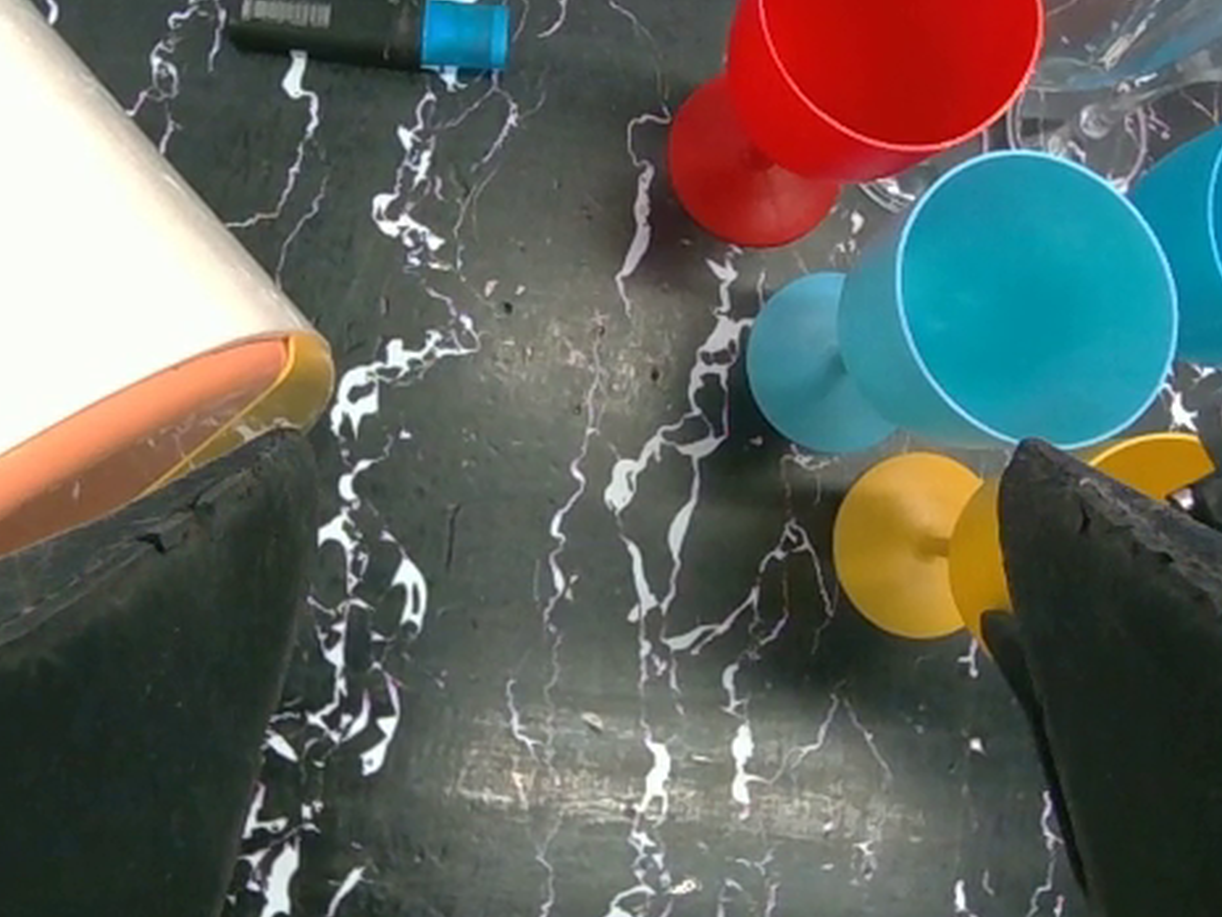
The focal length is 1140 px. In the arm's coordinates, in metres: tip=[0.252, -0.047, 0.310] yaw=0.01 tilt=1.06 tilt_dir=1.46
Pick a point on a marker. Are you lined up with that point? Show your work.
Marker: at (356, 27)
Where the gripper would land if it went straight down: (502, 493)
Offset right in the image ≈ -0.061 m
Offset up in the image ≈ 0.176 m
Image right, in the arm's axes = (cos(yaw), sin(yaw)) = (cos(0.01), sin(0.01)) = (1.000, 0.010)
Image up, in the arm's axes = (-sin(yaw), cos(yaw)) = (-0.010, 1.000)
Move = offset right · image right + offset up · image up = -0.061 · (1.000, 0.010) + 0.176 · (-0.010, 1.000) = (-0.063, 0.175) m
New position = tip + move = (0.252, -0.047) + (-0.063, 0.175) = (0.189, 0.128) m
Length of the move = √((-0.063)² + 0.175²) = 0.186 m
Lined up (within 0.02 m)? 0.186 ≥ 0.02, so no
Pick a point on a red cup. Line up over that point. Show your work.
Red cup: at (884, 48)
Where the gripper would land if it went straight down: (502, 493)
Offset right in the image ≈ 0.114 m
Offset up in the image ≈ 0.144 m
Image right, in the arm's axes = (cos(yaw), sin(yaw)) = (cos(0.01), sin(0.01)) = (1.000, 0.010)
Image up, in the arm's axes = (-sin(yaw), cos(yaw)) = (-0.010, 1.000)
Move = offset right · image right + offset up · image up = 0.114 · (1.000, 0.010) + 0.144 · (-0.010, 1.000) = (0.113, 0.145) m
New position = tip + move = (0.252, -0.047) + (0.113, 0.145) = (0.365, 0.098) m
Length of the move = √(0.113² + 0.145²) = 0.184 m
Already lined up (within 0.02 m)? 0.184 ≥ 0.02, so no
